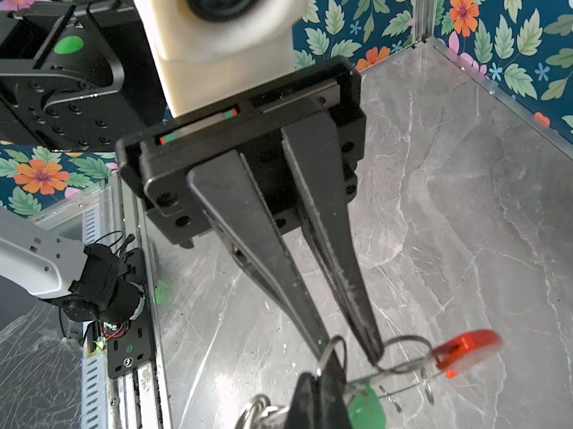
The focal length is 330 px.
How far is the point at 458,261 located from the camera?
0.464 m

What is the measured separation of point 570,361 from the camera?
1.211ft

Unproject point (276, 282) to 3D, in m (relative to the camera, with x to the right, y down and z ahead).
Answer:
(-0.003, 0.022, 0.115)

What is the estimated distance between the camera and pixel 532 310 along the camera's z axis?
0.406 m

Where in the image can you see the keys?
(368, 420)

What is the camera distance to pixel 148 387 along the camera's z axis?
50.8 centimetres

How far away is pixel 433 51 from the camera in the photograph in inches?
27.14

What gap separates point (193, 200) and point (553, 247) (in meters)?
0.512

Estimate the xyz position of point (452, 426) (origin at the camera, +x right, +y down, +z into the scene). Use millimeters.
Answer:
(195, 232, 377)

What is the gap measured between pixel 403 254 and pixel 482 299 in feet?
0.386

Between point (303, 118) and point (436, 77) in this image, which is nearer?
point (303, 118)

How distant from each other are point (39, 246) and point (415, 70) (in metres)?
0.709

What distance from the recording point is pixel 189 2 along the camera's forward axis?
82 millimetres

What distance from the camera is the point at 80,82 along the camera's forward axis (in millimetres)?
176

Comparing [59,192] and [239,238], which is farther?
[59,192]

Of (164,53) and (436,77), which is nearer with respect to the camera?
(164,53)

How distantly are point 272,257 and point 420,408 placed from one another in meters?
0.386

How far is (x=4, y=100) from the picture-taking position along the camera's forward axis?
187mm
